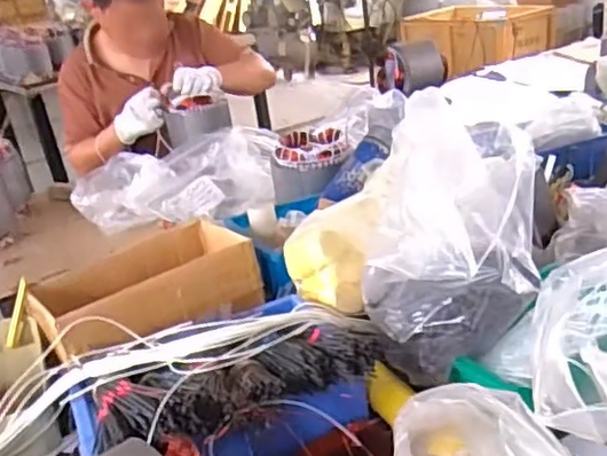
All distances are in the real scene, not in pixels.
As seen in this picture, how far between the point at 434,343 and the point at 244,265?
0.321m

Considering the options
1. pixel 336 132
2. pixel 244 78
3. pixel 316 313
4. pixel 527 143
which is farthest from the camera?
pixel 244 78

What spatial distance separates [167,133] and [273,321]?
1177mm

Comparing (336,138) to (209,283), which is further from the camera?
(336,138)

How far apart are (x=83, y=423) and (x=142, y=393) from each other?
76 millimetres

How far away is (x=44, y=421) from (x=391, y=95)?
2.993 ft

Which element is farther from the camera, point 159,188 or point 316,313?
point 159,188

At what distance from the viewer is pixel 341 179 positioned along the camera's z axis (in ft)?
3.945

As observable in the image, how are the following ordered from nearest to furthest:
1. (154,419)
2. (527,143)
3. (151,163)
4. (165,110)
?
(154,419), (527,143), (151,163), (165,110)

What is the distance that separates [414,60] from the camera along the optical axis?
77.28 inches

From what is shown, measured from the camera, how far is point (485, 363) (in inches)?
29.39

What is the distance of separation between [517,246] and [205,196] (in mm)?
710

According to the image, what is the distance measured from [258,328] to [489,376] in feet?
0.892

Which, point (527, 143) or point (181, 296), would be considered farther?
point (181, 296)

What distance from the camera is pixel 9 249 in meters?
1.499

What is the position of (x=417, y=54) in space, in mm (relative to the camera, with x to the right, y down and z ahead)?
(317, -479, 1960)

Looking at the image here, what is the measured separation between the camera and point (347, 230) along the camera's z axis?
3.060ft

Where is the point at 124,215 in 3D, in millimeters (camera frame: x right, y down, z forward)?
(-354, -22, 1441)

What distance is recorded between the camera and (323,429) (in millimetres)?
745

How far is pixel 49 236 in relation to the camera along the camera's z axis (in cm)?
155.2

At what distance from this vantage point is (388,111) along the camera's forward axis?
1.412 meters

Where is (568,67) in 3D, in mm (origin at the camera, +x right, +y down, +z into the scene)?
(925, -561, 2422)

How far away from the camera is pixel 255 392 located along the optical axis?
2.171ft
